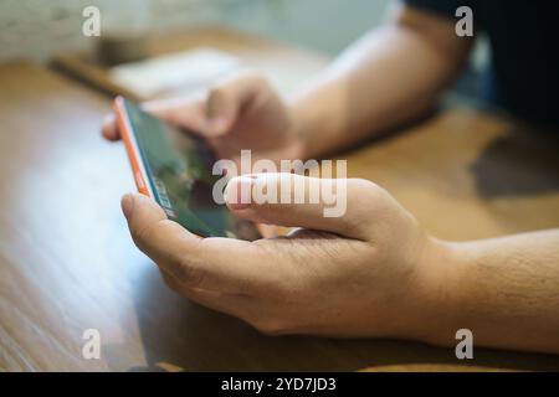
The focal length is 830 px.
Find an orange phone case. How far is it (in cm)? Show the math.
Position in the image: (138, 159)
Opposite edges: (113, 109), (271, 236)
Apparent span = √((271 − 113)² + (236 − 109)²) = 203 px
Actual span ≈ 11.0 cm
Distance from the camera = focal length × actual span ÷ apparent span = 830 × 11.0 ÷ 203 = 45.0 cm
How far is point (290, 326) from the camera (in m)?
0.43
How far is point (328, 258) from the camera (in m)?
0.41
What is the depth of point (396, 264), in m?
0.43
